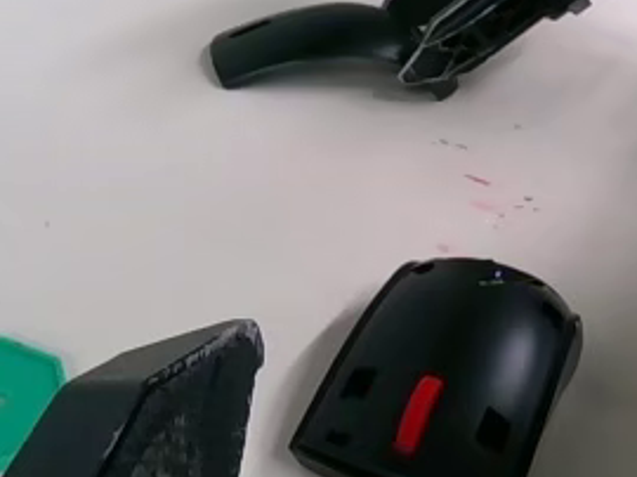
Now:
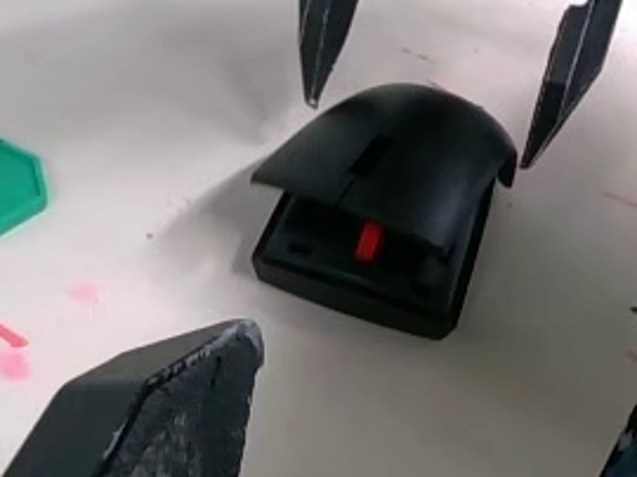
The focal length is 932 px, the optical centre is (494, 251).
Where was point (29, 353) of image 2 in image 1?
out of view
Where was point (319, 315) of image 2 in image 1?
out of view
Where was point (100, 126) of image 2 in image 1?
[123, 301]
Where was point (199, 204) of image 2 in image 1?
hidden
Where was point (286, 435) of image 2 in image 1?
out of view
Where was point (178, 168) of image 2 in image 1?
hidden
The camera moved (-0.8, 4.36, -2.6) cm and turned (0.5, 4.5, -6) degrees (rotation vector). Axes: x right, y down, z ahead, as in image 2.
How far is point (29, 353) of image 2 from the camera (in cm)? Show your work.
Match in image 1: out of view, so can't triangulate
Depth: about 20.8 cm
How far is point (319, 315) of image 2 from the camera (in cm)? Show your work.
Match in image 1: out of view, so can't triangulate
Depth: about 25.0 cm
